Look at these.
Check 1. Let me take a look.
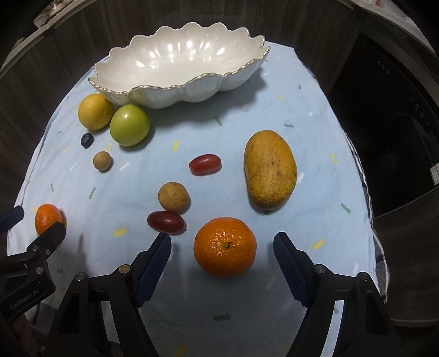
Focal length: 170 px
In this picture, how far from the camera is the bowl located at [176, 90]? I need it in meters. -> 0.144 metres
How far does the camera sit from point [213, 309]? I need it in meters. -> 0.117 metres
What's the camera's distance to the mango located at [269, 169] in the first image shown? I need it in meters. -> 0.137 metres
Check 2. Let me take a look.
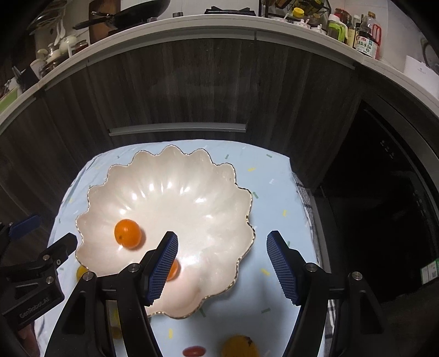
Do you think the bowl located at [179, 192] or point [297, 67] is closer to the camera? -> the bowl located at [179, 192]
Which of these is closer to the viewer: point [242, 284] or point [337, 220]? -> point [242, 284]
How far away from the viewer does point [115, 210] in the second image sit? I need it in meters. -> 0.268 metres
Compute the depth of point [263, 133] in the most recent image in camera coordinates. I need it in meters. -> 0.597 metres
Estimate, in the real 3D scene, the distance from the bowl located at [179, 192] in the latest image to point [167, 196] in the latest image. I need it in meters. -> 0.023 metres
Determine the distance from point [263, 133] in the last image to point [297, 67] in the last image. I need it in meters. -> 0.282 metres
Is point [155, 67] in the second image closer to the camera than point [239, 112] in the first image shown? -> nope
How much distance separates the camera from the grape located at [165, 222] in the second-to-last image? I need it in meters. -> 0.134 metres
